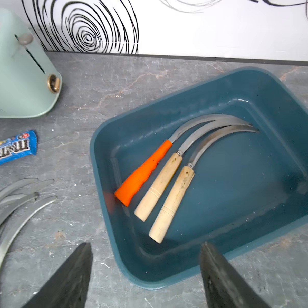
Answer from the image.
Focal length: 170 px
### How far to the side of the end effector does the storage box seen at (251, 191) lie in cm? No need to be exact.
right: 18 cm

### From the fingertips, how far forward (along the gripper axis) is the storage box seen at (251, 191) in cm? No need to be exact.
18 cm

